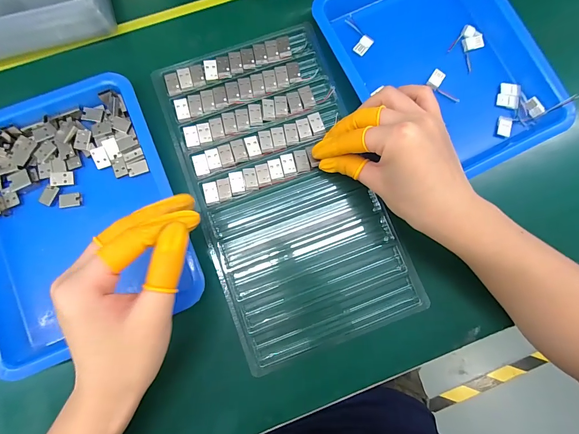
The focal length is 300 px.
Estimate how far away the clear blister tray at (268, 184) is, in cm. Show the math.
Opposite edges: (223, 48), (341, 340)
Actual size: about 29.3 cm
Size in pixels = sqrt((341 - 223)^2 + (340 - 48)^2) = 315 px
Depth = focal length * actual size / size in pixels = 300 * 29.3 / 315 = 27.9 cm
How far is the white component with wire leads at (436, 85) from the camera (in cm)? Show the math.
Opposite edges: (428, 78), (459, 100)
Actual size: about 3.7 cm
Size in pixels = sqrt((459 - 428)^2 + (100 - 78)^2) = 38 px
Depth = focal length * actual size / size in pixels = 300 * 3.7 / 38 = 29.2 cm
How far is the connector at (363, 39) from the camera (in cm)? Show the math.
Opposite edges: (344, 19), (372, 46)
Actual size: about 3.8 cm
Size in pixels = sqrt((372 - 344)^2 + (46 - 19)^2) = 39 px
Depth = focal length * actual size / size in pixels = 300 * 3.8 / 39 = 29.2 cm
